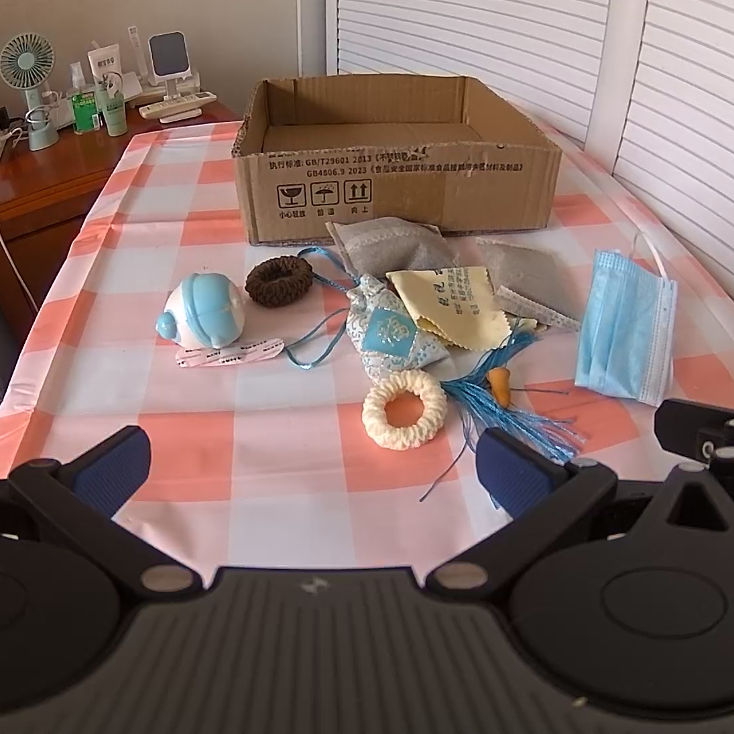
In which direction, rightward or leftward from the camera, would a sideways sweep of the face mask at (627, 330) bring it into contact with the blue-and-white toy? Leftward.
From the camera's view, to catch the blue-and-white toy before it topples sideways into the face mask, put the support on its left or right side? Right.
